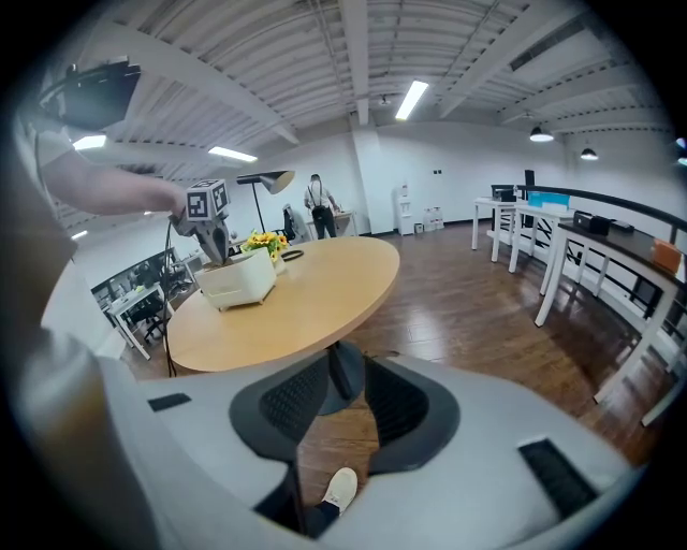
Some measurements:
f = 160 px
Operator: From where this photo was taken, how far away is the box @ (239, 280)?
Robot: 0.34 m.
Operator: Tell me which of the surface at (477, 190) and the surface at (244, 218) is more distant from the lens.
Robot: The surface at (244, 218) is deeper.
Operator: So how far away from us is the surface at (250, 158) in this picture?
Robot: About 2.67 m.
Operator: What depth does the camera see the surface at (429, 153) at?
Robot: Depth: 2.95 m.
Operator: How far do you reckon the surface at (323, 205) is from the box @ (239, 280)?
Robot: About 3.33 m.
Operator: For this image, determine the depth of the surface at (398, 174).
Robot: Somewhere near 3.25 m.
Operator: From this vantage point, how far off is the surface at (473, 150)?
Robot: Estimated at 2.71 m.
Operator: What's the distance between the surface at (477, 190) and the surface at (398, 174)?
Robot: Roughly 2.04 m in a straight line.
